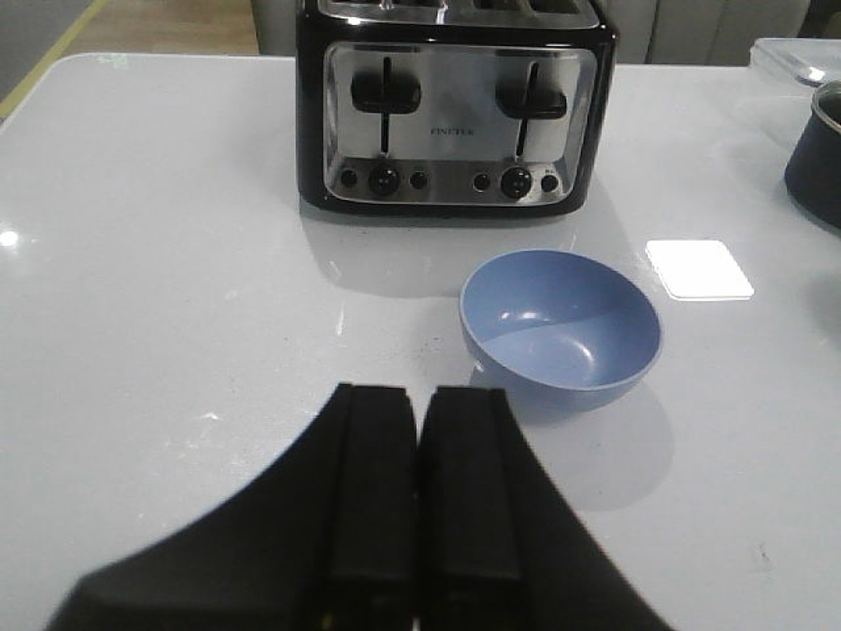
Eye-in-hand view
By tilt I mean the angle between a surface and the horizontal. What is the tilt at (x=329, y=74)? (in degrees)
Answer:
Approx. 90 deg.
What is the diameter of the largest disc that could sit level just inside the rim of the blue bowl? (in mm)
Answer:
Approx. 130 millimeters.
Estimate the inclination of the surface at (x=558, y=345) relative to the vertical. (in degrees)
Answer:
Approx. 82 deg.
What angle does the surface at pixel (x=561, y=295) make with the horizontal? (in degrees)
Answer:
Approx. 62 deg.
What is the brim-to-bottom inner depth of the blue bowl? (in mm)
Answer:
Approx. 53 millimeters.
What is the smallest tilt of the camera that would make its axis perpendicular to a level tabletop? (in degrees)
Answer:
Approx. 46 deg.
